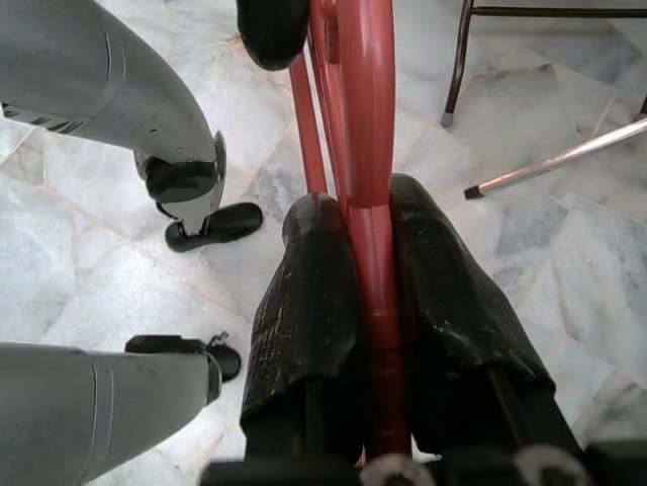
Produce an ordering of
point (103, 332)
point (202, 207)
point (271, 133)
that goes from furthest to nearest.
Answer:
1. point (271, 133)
2. point (103, 332)
3. point (202, 207)

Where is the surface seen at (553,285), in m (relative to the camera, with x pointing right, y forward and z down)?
(0.455, 0.810, 0.101)

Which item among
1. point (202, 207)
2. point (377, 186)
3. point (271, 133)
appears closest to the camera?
point (377, 186)

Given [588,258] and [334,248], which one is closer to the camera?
[334,248]

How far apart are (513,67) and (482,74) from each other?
0.253 feet

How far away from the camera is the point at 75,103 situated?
0.264 m

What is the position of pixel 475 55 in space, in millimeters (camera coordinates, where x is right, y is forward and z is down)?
(348, 942, -412)

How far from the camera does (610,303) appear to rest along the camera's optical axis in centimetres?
80.7

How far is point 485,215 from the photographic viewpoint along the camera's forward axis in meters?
0.840

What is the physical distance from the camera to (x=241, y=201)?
0.797 m

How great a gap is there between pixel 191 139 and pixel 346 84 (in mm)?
362

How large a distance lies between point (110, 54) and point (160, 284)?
1.837 ft

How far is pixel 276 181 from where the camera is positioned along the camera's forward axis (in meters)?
0.827

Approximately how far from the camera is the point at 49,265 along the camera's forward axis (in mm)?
760

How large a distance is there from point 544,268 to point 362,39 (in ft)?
2.882

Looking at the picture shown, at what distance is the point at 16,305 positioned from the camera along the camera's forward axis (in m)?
0.739

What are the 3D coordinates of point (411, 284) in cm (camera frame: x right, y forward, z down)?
(1.3, 6.3, 0.8)

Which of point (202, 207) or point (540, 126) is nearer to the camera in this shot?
point (202, 207)

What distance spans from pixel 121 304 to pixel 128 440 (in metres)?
0.538

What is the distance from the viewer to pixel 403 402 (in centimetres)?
6.6

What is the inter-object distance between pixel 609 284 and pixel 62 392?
0.930 metres

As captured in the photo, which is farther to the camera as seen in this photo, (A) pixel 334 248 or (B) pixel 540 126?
(B) pixel 540 126

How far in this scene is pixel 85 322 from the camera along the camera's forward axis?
0.735 metres
